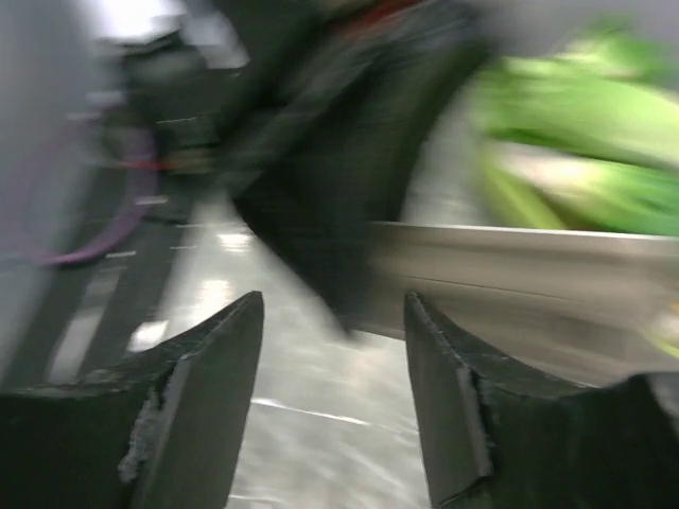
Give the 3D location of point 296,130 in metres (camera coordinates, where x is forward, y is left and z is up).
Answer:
(0.119, 0.015, 0.035)

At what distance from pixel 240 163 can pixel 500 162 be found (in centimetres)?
36.2

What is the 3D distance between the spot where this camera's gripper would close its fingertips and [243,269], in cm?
30.4

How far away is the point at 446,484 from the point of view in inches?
3.38

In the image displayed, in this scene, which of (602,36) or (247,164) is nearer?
(247,164)

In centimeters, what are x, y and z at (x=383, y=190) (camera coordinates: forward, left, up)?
(12.3, -1.1, 1.8)

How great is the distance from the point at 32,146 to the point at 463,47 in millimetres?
518

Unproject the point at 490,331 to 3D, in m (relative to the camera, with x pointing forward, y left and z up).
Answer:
(0.131, -0.045, -0.025)

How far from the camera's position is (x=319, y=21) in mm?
104

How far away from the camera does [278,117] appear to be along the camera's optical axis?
0.120m

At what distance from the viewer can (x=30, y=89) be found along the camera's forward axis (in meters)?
0.472

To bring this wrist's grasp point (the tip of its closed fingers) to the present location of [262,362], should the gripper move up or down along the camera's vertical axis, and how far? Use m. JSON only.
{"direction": "down", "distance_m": 0.088}

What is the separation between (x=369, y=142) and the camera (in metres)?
0.112

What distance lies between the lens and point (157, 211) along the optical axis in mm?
441

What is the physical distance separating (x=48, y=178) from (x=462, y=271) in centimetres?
47.6

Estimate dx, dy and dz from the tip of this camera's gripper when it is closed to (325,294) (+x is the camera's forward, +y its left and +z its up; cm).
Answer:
(0.6, 0.3, 0.3)

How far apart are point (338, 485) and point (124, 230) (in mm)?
327

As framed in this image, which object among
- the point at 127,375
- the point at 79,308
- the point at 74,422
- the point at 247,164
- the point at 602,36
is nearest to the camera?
the point at 74,422

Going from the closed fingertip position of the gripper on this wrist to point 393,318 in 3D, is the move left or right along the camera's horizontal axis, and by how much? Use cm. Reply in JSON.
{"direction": "right", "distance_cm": 2.2}

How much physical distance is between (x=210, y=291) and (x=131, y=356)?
3.68 inches

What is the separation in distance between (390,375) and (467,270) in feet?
1.002

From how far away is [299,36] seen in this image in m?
0.106

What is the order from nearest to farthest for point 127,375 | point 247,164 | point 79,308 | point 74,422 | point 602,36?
point 74,422 < point 127,375 < point 247,164 < point 79,308 < point 602,36

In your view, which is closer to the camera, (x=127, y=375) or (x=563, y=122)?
(x=127, y=375)

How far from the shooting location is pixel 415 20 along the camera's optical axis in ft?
0.298

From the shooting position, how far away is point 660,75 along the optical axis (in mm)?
461

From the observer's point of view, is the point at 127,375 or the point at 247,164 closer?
the point at 127,375
